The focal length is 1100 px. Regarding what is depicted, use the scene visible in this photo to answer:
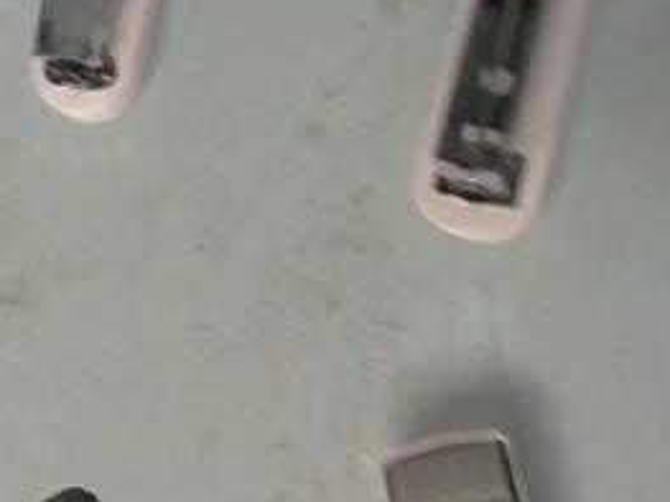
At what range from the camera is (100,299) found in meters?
0.280

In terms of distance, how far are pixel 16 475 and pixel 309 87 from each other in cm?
12.1

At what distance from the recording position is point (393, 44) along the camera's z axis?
275 mm

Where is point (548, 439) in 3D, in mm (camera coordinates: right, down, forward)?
(50, 44, 249)

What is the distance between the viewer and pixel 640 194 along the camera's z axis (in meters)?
0.255

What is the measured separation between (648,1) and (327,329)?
0.109 metres

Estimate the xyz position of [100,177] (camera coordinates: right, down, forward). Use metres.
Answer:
(-0.058, -0.018, 0.286)

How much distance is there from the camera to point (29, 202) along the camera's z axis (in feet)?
0.948

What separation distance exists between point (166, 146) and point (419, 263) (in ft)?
0.233

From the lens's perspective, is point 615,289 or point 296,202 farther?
point 296,202

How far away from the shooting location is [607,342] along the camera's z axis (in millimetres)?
250

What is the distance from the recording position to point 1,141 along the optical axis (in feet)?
0.964

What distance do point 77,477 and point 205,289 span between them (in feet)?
0.185

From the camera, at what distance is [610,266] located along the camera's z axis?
25.3cm

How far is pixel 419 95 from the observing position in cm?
27.1

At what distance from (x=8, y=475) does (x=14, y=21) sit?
0.117 meters

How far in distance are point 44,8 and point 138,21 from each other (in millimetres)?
24

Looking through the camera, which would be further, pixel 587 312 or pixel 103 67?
pixel 103 67

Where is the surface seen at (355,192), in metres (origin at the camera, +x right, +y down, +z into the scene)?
(0.005, -0.014, 0.270)

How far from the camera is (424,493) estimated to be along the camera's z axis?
241 mm
